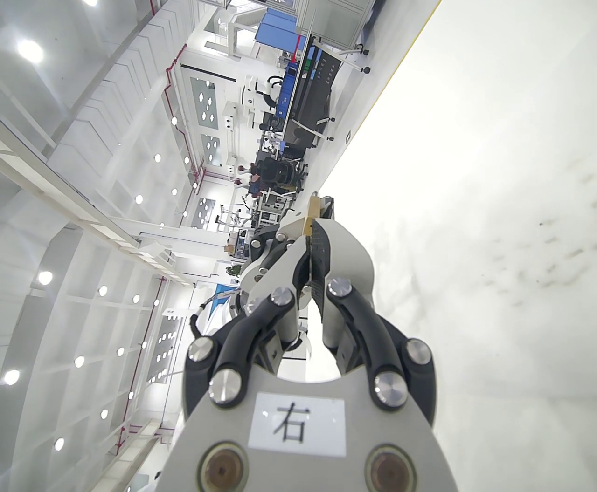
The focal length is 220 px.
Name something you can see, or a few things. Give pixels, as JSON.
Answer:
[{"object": "small brass key", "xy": [312, 211]}]

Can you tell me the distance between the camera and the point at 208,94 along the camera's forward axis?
18.691 ft

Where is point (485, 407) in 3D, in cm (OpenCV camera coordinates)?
(13.6, 13.7, 15.9)

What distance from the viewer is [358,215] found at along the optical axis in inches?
16.53

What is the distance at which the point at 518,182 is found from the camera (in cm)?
16.4

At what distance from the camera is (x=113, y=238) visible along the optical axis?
12.555 ft

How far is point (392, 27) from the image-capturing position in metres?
2.04

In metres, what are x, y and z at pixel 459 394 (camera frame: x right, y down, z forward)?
(0.130, 0.141, 0.182)

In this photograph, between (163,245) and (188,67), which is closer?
(163,245)

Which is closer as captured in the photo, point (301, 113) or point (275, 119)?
point (301, 113)

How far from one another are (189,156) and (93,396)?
19.675 ft

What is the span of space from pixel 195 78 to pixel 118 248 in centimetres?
450.8

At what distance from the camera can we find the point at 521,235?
0.16 metres

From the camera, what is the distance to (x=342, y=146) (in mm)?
2876

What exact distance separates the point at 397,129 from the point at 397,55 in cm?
217.1

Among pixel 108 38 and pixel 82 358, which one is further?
pixel 82 358

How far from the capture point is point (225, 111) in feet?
19.26

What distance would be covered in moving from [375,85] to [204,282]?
6270 mm
